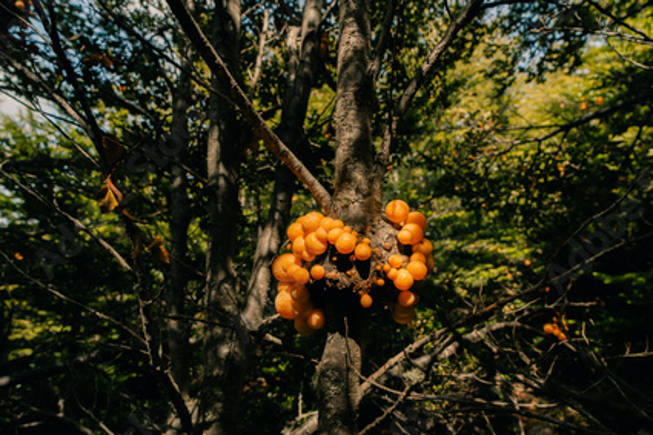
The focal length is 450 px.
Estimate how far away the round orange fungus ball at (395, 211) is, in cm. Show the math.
Opposite edges: (397, 199), (397, 224)
Real size: about 4.3 cm
Size in the image = 224 - 199 = 25 px
Depth = focal length * real size / size in the image = 450 * 4.3 / 25 = 77.4 cm
